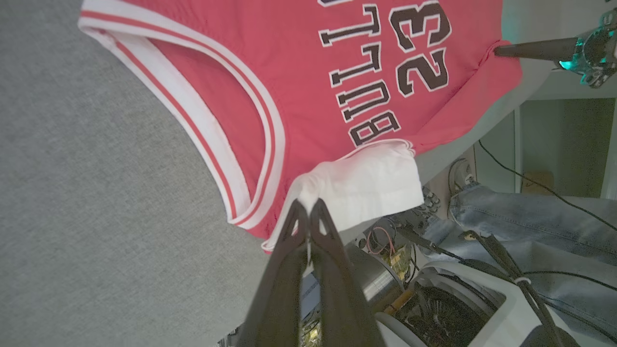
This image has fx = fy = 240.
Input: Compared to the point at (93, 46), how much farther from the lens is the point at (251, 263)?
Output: Approximately 9.5 centimeters.
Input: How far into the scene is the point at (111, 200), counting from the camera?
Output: Approximately 15.6 centimeters.
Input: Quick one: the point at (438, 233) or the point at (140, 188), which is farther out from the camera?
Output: The point at (438, 233).
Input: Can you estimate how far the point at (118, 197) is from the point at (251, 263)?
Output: Approximately 12.3 centimeters.
